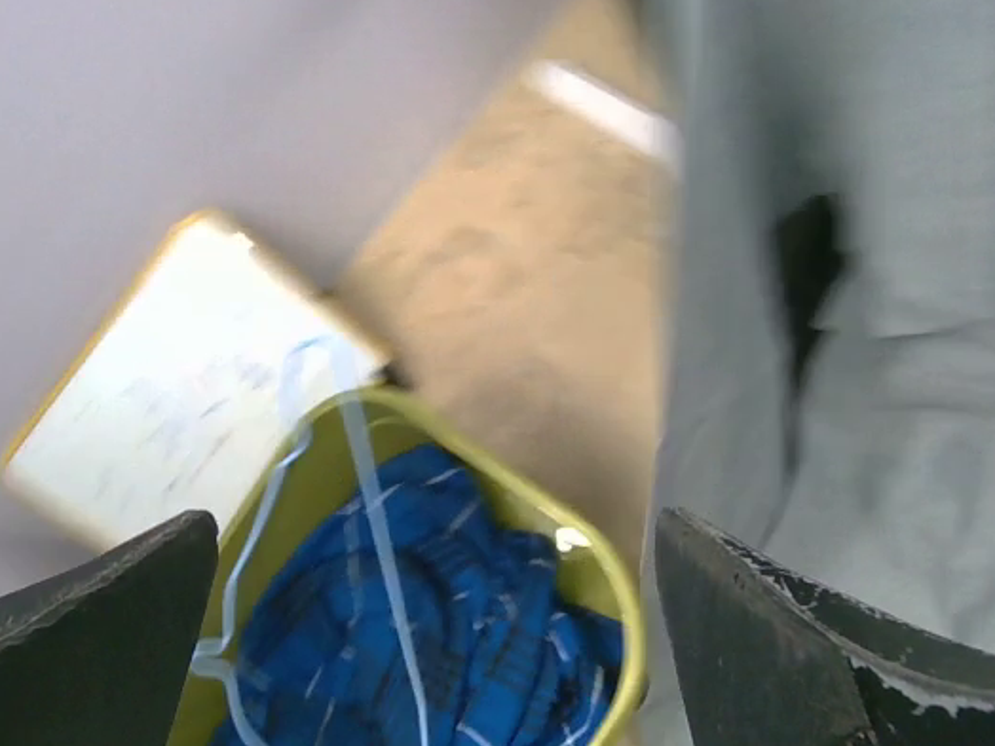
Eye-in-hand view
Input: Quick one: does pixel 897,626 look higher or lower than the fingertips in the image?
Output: Lower
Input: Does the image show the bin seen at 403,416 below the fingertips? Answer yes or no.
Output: No
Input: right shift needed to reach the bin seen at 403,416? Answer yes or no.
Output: No
